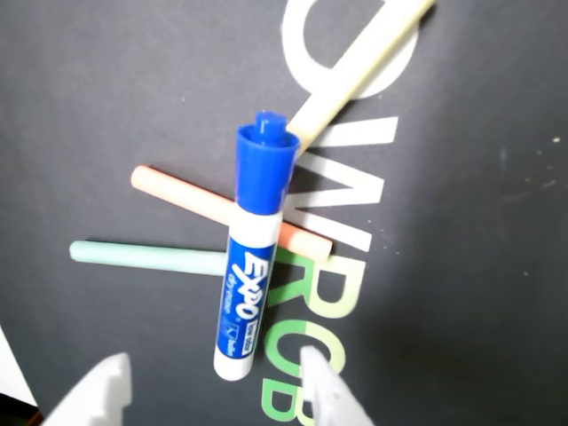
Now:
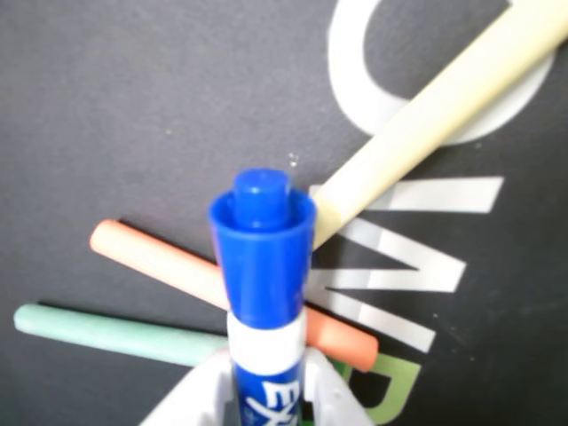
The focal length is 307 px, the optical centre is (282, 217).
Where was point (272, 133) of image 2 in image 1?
[250, 96]
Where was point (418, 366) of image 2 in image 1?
[363, 263]
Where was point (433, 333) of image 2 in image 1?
[370, 235]
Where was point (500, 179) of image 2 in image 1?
[397, 118]
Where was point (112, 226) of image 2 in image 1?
[145, 169]
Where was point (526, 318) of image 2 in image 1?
[430, 218]
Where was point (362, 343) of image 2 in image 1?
[321, 243]
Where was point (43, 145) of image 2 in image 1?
[95, 115]
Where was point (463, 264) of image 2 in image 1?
[382, 181]
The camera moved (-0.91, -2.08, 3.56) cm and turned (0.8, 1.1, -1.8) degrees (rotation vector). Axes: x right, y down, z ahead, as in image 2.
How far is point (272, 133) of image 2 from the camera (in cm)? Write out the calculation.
In image 1: (250, 96)
Lens distortion: small
Without the rotation = (250, 96) rotated by (-0.8, -1.1, 1.8) degrees = (248, 100)
Parallax in y = 100 - 133 = -33 px
Pixels from centre = 100 - 217 = -117 px
Depth = (focal length * move down - pixels from centre * move ahead) / parallax = (307 * (-2.08) - (-117) * 3.56) / (-33) = (-638.56 - (-416.52)) / (-33) = -222.04 / (-33) = 6.7 cm
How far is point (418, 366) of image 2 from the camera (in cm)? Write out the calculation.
In image 1: (363, 263)
Lens distortion: small
Without the rotation = (363, 263) rotated by (-0.8, -1.1, 1.8) degrees = (355, 270)
Parallax in y = 270 - 366 = -96 px
Pixels from centre = 270 - 217 = 53 px
Depth = (focal length * move down - pixels from centre * move ahead) / parallax = (307 * (-2.08) - 53 * 3.56) / (-96) = (-638.56 - 188.68) / (-96) = -827.24 / (-96) = 8.6 cm
